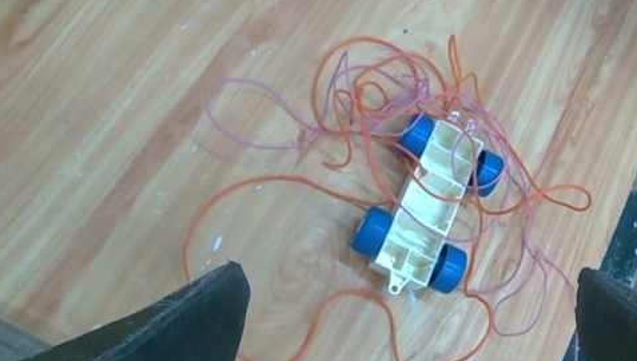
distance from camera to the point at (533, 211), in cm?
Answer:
35.7 cm
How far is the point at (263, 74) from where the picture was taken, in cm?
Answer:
35.4 cm
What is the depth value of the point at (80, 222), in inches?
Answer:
12.4 in
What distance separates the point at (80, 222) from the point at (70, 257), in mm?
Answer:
18 mm
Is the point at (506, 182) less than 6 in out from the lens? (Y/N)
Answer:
N
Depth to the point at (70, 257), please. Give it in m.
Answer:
0.309 m
